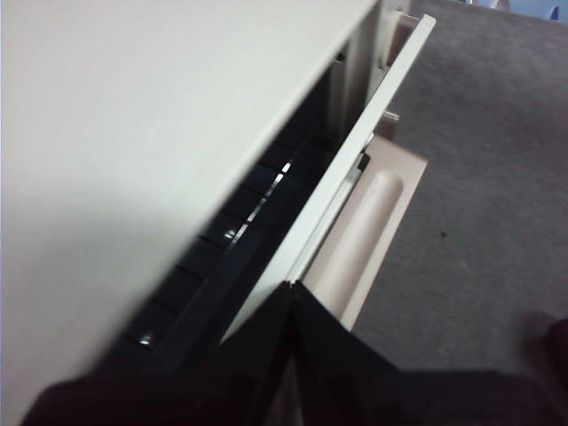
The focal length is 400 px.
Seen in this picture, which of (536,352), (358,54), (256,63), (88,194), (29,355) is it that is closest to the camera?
(29,355)

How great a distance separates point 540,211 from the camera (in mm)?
353

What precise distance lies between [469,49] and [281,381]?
0.477 metres

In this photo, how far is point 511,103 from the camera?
42.0 centimetres

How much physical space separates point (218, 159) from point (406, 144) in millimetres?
301

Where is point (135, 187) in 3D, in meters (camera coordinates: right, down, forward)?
(-0.050, -0.008, 0.131)

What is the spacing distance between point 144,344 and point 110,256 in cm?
8.6

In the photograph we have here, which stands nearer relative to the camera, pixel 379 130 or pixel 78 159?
pixel 78 159

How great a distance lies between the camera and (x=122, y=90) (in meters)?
0.149

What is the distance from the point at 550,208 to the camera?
1.165 ft

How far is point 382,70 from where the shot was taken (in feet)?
0.652

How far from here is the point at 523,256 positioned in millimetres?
332

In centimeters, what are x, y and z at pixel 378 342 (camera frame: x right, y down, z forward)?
(6.5, 9.6, 30.0)

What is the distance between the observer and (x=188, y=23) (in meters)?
0.165

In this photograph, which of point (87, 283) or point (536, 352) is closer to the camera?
point (87, 283)

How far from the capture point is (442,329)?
303 mm

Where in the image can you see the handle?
(364, 240)

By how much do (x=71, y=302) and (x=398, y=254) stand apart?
0.270 metres
